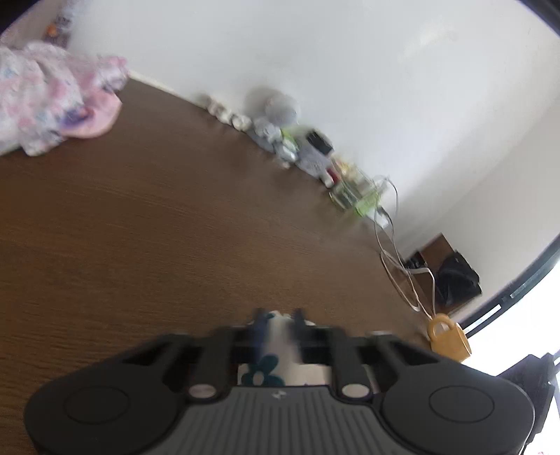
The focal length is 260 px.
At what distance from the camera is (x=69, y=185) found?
6.37 inches

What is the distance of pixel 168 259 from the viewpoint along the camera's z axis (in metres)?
0.20

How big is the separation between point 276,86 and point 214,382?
0.63m

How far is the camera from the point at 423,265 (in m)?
0.76

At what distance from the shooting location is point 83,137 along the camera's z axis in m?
0.20

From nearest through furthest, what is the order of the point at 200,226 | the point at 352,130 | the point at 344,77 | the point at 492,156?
the point at 200,226 → the point at 344,77 → the point at 352,130 → the point at 492,156

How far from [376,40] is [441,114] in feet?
1.43

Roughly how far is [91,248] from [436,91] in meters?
0.98

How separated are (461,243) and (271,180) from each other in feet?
4.45

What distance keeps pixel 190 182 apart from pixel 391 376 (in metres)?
0.28

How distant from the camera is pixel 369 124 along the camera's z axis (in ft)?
2.29

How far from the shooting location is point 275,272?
0.945ft

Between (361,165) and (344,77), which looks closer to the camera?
(344,77)

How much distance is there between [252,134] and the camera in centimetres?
55.9

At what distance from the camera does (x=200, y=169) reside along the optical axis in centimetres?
32.0

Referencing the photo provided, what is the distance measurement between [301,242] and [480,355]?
1.50 metres

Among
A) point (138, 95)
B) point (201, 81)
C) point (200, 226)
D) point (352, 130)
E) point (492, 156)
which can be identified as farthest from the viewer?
point (492, 156)

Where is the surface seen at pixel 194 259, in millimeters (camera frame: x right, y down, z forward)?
(-75, 5, 219)

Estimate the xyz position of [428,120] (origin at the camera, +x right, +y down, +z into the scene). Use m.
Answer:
(0.531, -0.476, 0.737)

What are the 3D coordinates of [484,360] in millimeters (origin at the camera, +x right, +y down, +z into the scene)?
(1207, 634, 1091)

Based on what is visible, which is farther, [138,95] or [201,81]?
[201,81]

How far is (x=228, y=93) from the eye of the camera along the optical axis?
0.50m

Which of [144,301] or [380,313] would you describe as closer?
[144,301]
